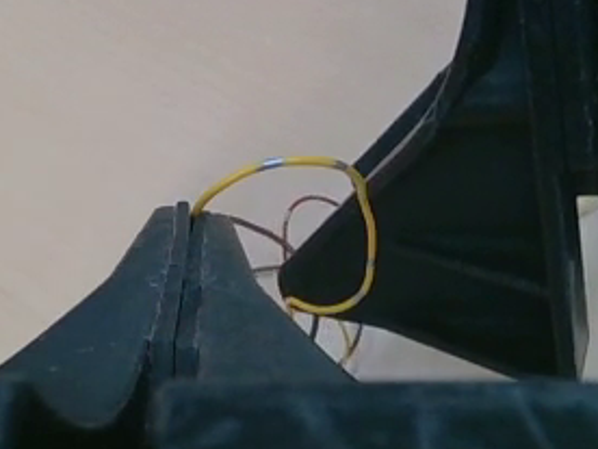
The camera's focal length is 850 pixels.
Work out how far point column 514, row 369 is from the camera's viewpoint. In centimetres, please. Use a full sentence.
Along the camera's viewing axis, point column 514, row 369 is 20.5 cm out.
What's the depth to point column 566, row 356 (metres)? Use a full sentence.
In camera coordinates, point column 566, row 356 has a depth of 0.194 m.
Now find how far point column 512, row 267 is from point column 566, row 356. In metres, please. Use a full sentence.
The estimated distance from point column 512, row 267 to point column 566, row 356 is 0.023 m.
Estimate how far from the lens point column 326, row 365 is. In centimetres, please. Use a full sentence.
From the viewpoint of this photo, point column 326, row 365 is 8.2 cm away.
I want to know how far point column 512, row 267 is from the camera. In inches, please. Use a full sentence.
Measured from the camera, point column 512, row 267 is 7.6 in away.
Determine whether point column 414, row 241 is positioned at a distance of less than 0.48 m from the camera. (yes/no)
Yes.
